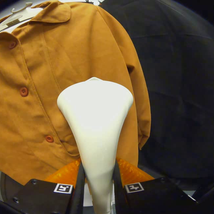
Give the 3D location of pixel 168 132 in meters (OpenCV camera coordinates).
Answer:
(0.382, 0.170, 0.574)

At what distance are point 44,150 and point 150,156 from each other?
0.81 meters

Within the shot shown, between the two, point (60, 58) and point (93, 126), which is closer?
point (93, 126)

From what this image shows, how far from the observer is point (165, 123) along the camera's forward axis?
1.912 feet

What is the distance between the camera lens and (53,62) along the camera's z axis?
5.58 inches

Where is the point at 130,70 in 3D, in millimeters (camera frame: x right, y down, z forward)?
(48, -84, 203)

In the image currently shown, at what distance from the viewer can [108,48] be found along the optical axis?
0.17 metres

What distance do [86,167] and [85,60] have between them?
7.16 inches

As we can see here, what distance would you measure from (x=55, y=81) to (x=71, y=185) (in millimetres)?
157

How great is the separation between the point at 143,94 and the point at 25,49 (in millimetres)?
260

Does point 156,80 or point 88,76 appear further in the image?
point 156,80

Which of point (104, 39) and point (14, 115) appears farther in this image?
point (104, 39)

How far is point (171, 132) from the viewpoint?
55.9cm

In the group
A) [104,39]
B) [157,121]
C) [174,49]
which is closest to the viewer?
[104,39]

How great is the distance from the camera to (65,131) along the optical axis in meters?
0.16

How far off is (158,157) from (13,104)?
878 millimetres

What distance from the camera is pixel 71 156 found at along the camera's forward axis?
17.2 cm

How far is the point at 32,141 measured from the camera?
15.2cm

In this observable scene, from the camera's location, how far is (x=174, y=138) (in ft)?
1.79

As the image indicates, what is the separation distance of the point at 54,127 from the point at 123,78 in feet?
0.50

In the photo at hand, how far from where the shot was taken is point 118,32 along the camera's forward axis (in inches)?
6.63

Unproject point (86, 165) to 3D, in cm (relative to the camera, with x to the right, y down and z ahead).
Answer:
(-2.3, 7.6, 10.5)

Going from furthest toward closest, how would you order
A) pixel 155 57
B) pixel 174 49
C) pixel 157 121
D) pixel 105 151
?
1. pixel 157 121
2. pixel 155 57
3. pixel 174 49
4. pixel 105 151
